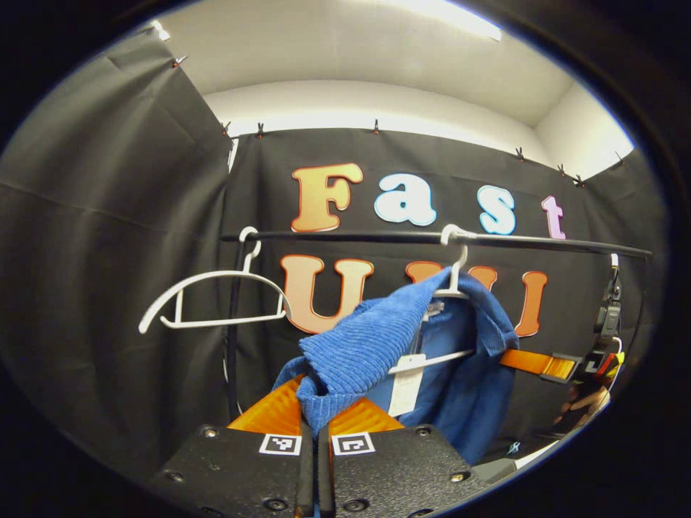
- Assess if the point at [186, 343] is at a larger distance from the camera than the point at [434, 321].
- yes
- How far is the point at [465, 121] from where the picture was taken? No need to be exact.
- 97cm
- Along the viewing direction, how far away is the point at [194, 118]? No need to be exact.
- 57cm
- Depth-wise, the point at [334, 137] or the point at [139, 201]: which comes first?
- the point at [139, 201]
- Checking: how far is the point at [428, 114] from my camera right now? No need to be exact.
- 96cm
- I'm wondering how far the point at [428, 114] is from the point at [194, 118]. No need to be exact.
- 113cm
